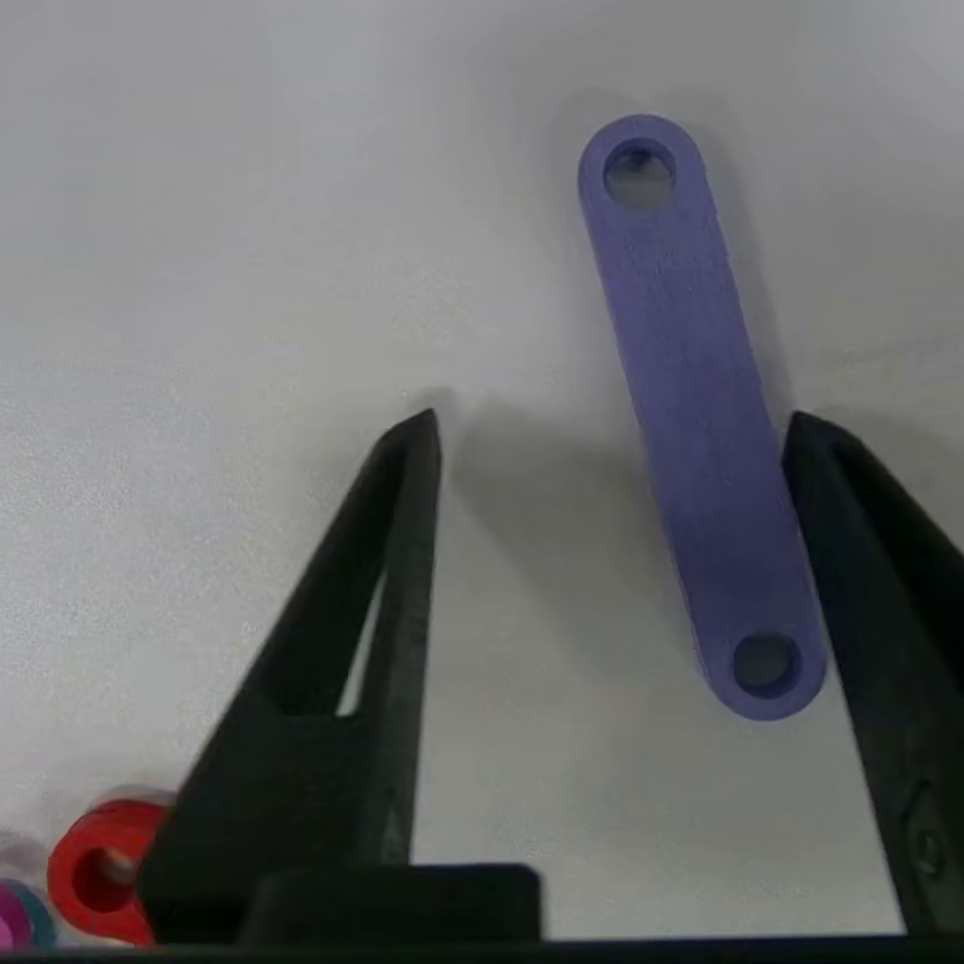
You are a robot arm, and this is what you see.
Query: How long do you think the flat purple holed strip is?
A. 15 centimeters B. 9 centimeters
Result: B.
Query: Before I do anything, I need to know how wide the flat purple holed strip is.
A. 2 centimeters B. 4 centimeters C. 8 centimeters
Result: A.
